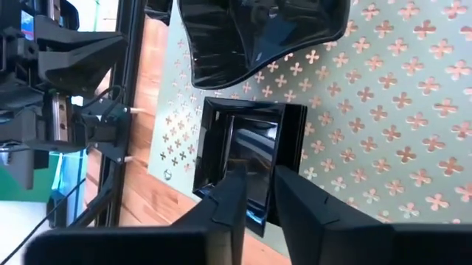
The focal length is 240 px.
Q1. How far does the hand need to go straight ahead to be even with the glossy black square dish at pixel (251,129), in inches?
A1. 1.2

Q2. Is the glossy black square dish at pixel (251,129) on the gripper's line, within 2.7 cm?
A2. yes

